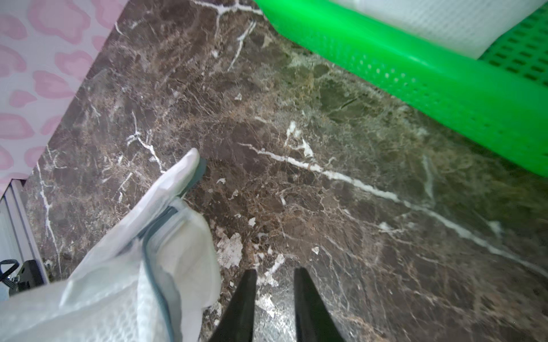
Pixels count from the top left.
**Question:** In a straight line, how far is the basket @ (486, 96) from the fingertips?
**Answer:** The gap is 11.9 centimeters.

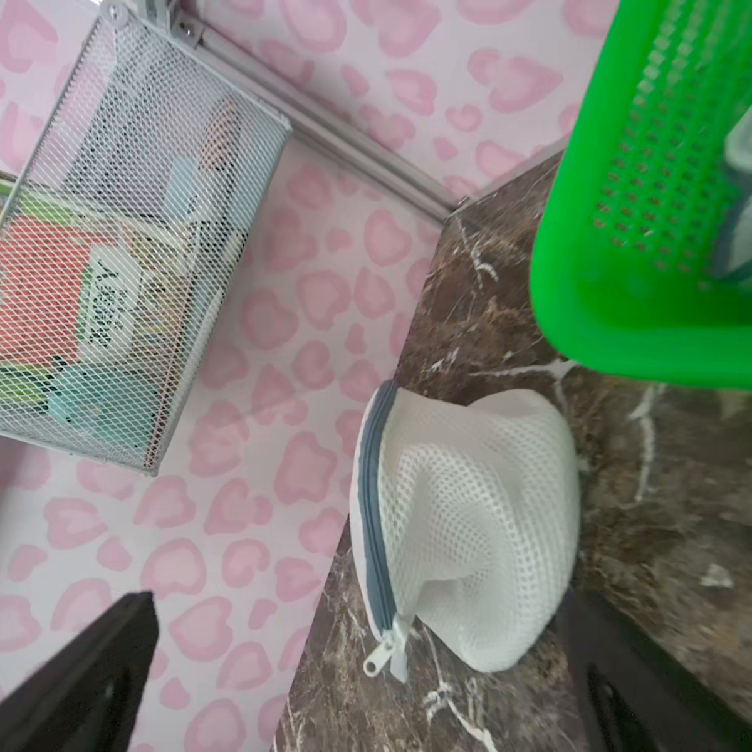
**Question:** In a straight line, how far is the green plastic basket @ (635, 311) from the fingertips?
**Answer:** The gap is 16.9 centimeters.

